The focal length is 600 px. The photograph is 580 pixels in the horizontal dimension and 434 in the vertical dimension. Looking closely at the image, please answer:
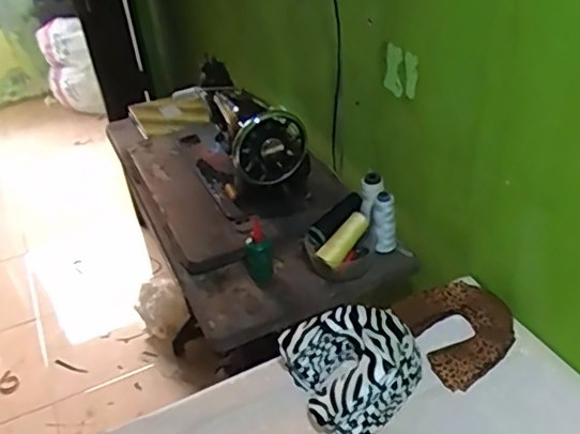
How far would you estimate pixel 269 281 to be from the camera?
1.059 metres

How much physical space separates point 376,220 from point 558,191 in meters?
0.345

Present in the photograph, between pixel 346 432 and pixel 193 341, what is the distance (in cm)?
123.4

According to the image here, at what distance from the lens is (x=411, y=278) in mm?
1045

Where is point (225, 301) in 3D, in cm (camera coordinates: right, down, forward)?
(-10.9, 14.4, 100.9)

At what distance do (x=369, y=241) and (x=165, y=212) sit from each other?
40.8cm

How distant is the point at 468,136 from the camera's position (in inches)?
36.23

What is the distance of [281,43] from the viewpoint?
51.63 inches

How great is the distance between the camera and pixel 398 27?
3.288 ft

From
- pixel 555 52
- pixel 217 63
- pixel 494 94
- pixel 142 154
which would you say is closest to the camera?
pixel 555 52

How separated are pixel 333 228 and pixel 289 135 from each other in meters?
0.186

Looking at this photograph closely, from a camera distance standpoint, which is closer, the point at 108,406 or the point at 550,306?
the point at 550,306

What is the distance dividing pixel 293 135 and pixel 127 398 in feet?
3.633

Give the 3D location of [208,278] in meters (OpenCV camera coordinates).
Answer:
(-0.144, 0.108, 1.047)

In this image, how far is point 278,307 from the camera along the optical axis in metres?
0.995

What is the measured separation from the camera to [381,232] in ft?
3.421

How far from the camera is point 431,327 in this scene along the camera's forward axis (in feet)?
2.928

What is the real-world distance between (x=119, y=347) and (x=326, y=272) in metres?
1.109

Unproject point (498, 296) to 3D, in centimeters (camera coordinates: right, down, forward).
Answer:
(32.5, 12.4, 93.2)

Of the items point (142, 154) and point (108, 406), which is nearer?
point (142, 154)

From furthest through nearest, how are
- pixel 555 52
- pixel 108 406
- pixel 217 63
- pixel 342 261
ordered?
pixel 108 406 > pixel 217 63 > pixel 342 261 > pixel 555 52

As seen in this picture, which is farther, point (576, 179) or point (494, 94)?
point (494, 94)

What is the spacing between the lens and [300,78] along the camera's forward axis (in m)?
1.415
